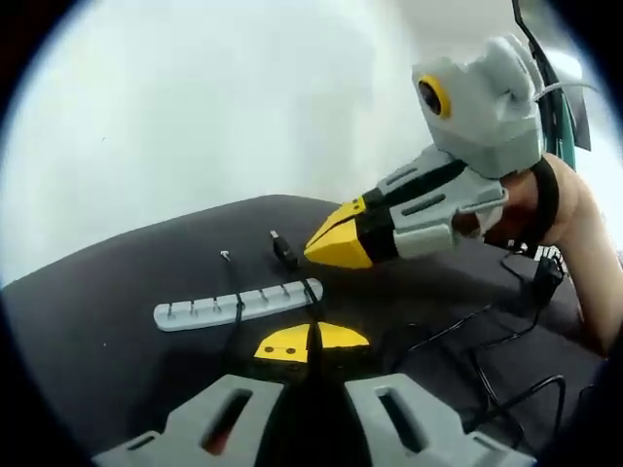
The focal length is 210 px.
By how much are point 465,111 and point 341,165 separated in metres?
0.642

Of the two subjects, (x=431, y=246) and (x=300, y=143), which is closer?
(x=431, y=246)

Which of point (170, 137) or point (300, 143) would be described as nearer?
point (170, 137)

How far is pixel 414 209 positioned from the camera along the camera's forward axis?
10.6cm

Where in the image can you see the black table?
(117, 321)

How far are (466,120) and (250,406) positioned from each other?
143 mm

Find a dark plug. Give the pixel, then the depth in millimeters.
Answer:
[282,250], 201 millimeters

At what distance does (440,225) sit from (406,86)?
1405 millimetres

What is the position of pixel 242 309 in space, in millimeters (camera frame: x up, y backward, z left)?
(-52, -129, 50)

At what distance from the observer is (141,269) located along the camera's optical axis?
0.157 m

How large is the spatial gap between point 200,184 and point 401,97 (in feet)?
3.916

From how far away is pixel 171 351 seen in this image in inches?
3.46

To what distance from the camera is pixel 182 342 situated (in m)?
0.097

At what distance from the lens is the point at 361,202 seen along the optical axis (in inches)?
5.66

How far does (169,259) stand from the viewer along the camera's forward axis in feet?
0.600

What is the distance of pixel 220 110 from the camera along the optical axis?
309 mm

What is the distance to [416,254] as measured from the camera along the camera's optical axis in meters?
0.102

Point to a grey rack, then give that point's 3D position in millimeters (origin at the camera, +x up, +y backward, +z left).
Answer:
(206,317), at (-56, -116, 73)

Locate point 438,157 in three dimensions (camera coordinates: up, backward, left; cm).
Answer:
(5.4, -11.8, -8.5)

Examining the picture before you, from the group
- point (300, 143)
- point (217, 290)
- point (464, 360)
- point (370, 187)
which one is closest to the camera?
point (464, 360)
